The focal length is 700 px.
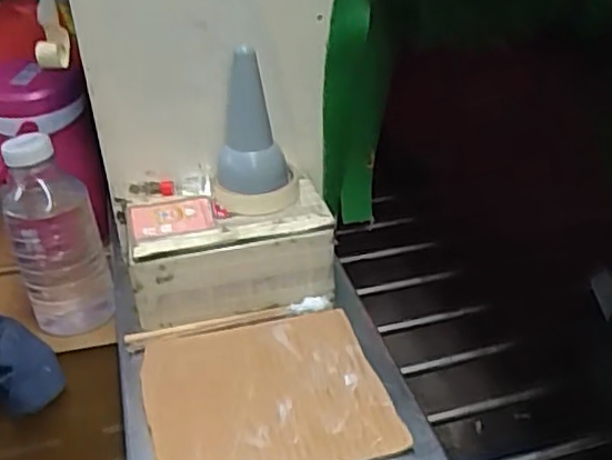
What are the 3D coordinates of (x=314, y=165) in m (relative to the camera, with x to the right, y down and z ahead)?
(0.010, -0.070, 0.749)

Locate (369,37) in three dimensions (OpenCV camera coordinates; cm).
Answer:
(6.3, -19.3, 69.6)

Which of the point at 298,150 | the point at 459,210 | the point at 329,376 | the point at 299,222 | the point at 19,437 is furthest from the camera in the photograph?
the point at 459,210

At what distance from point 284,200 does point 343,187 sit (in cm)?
13.3

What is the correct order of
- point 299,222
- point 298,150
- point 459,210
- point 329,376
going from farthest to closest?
point 459,210 → point 298,150 → point 299,222 → point 329,376

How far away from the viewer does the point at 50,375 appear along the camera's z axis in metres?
0.752

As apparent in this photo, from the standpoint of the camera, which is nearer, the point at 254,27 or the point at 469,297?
the point at 254,27

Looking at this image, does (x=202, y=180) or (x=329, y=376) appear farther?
(x=202, y=180)

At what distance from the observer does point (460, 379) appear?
0.789 meters

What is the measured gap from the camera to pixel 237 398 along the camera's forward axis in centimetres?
57.8

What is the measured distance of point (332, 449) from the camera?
53.5 centimetres

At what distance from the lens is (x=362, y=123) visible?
0.743 m

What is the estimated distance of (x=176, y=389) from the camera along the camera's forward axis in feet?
1.929

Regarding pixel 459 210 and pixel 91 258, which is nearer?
pixel 91 258

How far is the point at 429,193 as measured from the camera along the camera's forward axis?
0.945 meters

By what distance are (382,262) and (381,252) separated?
12 mm

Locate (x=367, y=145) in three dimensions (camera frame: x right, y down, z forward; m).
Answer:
(0.067, -0.093, 0.764)

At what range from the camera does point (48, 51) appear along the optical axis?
0.630 metres

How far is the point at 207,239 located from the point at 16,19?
551 millimetres

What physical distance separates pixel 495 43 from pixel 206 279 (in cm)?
41.8

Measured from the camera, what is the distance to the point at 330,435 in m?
0.547

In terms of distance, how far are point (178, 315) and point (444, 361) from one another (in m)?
0.264

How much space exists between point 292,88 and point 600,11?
0.356 meters
